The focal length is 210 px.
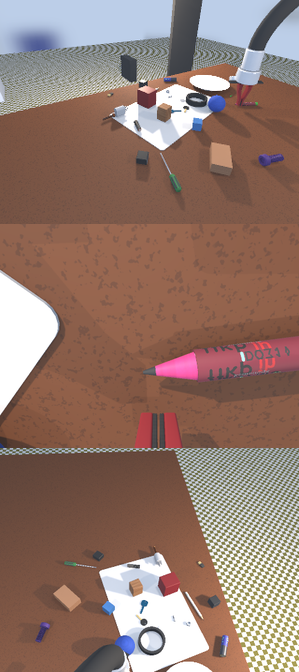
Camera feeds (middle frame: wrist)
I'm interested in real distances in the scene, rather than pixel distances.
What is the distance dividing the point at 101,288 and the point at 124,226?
2.4 centimetres

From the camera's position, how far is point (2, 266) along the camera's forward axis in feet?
0.27

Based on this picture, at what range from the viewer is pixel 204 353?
86 millimetres

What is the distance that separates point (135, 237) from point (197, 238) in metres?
0.02

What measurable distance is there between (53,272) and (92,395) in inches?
2.43

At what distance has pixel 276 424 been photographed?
11.5cm

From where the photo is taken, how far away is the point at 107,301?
87mm

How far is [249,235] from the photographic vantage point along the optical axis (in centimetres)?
7.6

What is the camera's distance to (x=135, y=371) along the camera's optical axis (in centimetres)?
10.1

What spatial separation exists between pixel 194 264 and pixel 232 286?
0.71 inches

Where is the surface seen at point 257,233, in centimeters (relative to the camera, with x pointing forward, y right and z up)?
(7.6, 3.9, 3.7)

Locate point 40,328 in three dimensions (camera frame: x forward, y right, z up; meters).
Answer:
(0.090, -0.047, 0.003)

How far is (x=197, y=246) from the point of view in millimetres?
78

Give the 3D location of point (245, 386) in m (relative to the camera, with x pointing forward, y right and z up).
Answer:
(0.104, 0.049, -0.026)

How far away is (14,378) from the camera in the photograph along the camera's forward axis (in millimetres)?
101

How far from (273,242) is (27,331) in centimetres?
10.5

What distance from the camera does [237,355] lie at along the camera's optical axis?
0.272ft
